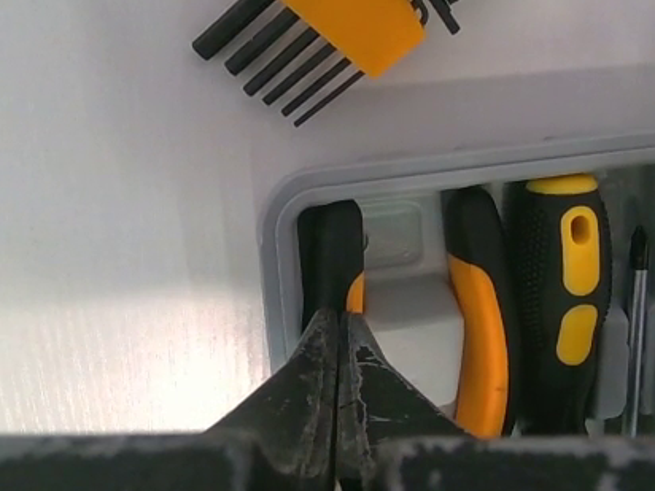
The camera is separated from the point at x=147, y=24 by 15.0cm.
Comparing the point at x=527, y=398 with the point at x=275, y=26, the object at greater depth is the point at x=527, y=398.
In camera coordinates, the point at x=649, y=283 has a depth of 17.5cm.
Taking depth into account, the point at x=649, y=283 and the point at x=275, y=26 are 12.6cm apart.
The point at x=430, y=323 is at a depth of 16.8cm.
The scene depth at the point at x=317, y=228 is 15.7cm.
In this image, the depth of the point at x=515, y=18 is roughly 16.2cm.
